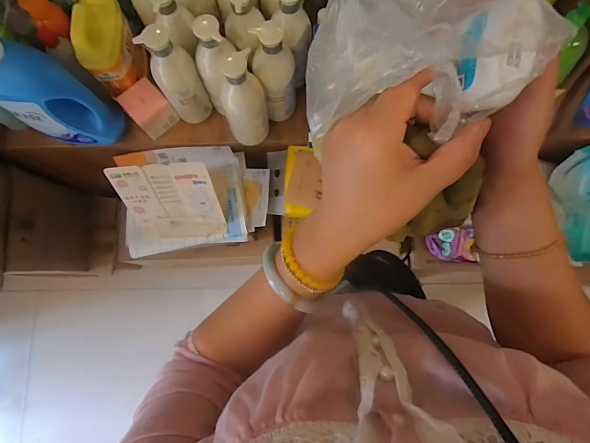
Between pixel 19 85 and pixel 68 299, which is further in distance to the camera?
pixel 68 299

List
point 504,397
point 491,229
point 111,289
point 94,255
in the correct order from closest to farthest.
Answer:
point 504,397 < point 491,229 < point 94,255 < point 111,289

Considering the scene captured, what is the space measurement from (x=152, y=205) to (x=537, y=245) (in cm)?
74.6

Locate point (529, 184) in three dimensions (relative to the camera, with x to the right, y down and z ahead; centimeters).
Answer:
(16.5, -2.6, 26.2)

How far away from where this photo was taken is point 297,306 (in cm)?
27.6

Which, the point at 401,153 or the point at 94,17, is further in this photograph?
the point at 94,17

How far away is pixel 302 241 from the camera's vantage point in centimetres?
26.8

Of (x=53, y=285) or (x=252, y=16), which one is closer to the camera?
(x=252, y=16)

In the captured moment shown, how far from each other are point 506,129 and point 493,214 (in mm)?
72

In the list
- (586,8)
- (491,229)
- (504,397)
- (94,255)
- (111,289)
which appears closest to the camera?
(504,397)

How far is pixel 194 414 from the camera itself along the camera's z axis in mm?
254

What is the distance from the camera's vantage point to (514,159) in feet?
0.818

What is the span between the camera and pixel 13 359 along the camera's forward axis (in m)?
1.421

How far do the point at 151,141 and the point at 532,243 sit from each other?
743mm

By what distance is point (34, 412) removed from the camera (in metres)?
1.306

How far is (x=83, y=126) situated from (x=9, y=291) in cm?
84.7

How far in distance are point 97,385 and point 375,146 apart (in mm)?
1577

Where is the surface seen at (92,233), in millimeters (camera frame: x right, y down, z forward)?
(-627, 38, 1154)

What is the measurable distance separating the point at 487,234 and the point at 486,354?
0.119 meters

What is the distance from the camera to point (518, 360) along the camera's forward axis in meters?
0.211

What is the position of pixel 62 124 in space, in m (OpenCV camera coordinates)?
(-0.453, -0.189, 0.727)

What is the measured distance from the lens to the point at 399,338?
254 millimetres

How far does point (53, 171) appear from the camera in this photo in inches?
37.53
